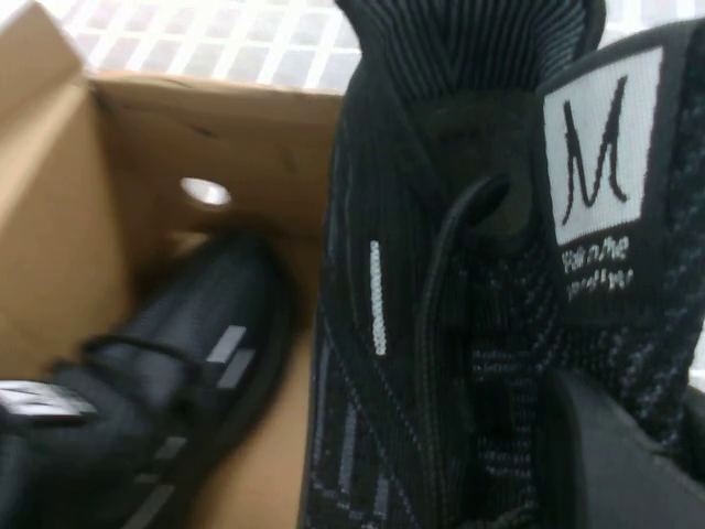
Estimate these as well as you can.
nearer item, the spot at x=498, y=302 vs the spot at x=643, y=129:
spot at x=643, y=129
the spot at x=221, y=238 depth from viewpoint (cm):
37
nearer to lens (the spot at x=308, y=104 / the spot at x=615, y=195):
spot at x=615, y=195
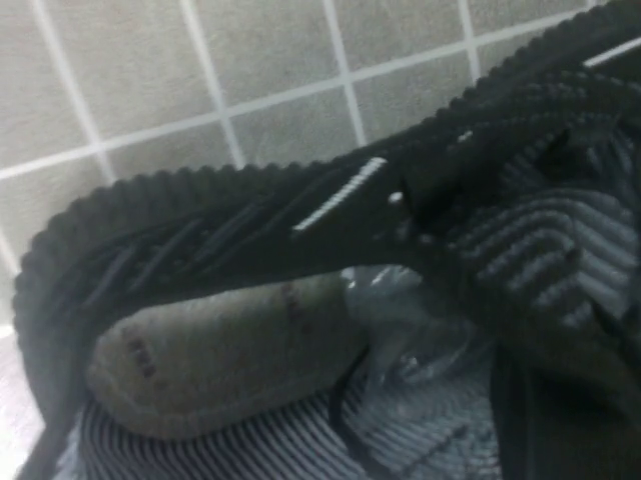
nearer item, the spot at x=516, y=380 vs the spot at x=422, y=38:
spot at x=516, y=380
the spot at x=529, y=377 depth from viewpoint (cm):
10
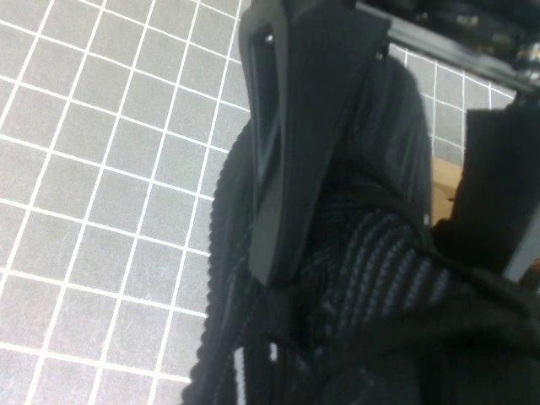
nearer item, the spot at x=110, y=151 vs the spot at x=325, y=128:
spot at x=325, y=128
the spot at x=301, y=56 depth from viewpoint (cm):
11
